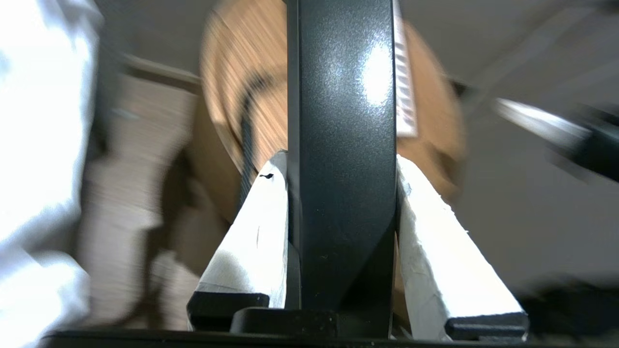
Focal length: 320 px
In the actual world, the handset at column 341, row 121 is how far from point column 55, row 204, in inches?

Roughly 13.3 inches.

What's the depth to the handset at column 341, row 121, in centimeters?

Close to 8.9 centimeters.

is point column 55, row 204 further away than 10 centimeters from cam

yes

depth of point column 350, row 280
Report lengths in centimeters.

Looks like 9.0 centimeters.

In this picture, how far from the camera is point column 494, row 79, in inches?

Close to 36.3 inches.

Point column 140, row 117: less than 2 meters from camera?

yes

